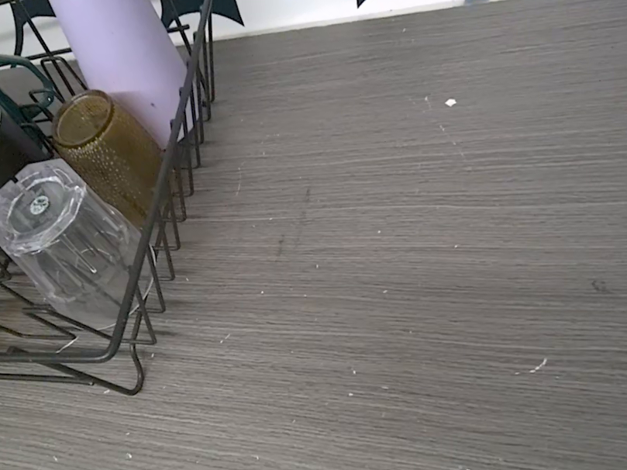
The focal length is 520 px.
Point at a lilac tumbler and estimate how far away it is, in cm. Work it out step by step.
Position in the image: (129, 59)
Opposite edges: (81, 69), (162, 24)
Size in the image = √((162 - 81)² + (69 - 24)²) = 93 px
Physical size ≈ 6.8 cm
Distance from the camera = focal length · physical size / size in the image = 520 · 6.8 / 93 = 38.0 cm
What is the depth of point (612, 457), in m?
0.269
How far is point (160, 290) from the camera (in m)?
0.400
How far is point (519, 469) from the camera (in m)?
0.280
